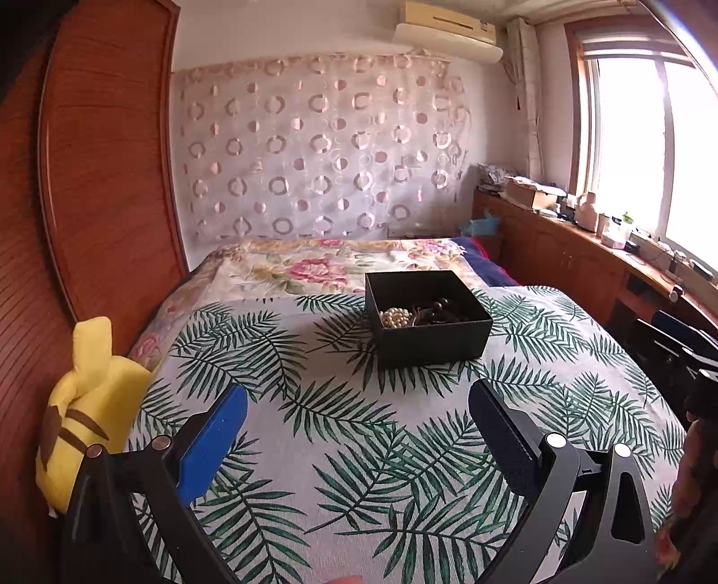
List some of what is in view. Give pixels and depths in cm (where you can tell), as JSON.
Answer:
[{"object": "white pearl strand", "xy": [395, 316]}, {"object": "floral quilt", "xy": [313, 267], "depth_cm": 123.3}, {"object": "black open box", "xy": [428, 330], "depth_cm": 27.1}, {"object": "yellow plush toy", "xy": [83, 409]}]

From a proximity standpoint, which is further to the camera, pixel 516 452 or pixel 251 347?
pixel 251 347

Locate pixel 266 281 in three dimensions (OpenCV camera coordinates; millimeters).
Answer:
(-374, -98, 1080)

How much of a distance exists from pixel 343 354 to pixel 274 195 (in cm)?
192.6

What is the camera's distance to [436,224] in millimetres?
2167

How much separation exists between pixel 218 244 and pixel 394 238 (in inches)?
57.60

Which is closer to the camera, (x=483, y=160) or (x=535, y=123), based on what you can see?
(x=535, y=123)

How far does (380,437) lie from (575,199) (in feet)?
6.589

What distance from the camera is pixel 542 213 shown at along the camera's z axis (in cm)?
140.3

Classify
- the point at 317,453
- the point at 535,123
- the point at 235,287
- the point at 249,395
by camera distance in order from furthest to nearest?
1. the point at 535,123
2. the point at 235,287
3. the point at 249,395
4. the point at 317,453

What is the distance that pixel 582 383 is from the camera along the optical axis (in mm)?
254

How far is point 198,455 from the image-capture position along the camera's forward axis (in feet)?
0.216

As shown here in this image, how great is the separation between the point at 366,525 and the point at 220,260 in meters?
1.295

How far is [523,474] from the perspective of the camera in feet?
0.197

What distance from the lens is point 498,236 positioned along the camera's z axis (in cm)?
178.9

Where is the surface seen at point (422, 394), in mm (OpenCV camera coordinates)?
(65, 90, 266)

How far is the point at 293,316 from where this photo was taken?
383 millimetres

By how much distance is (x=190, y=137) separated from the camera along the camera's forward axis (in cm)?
153.0
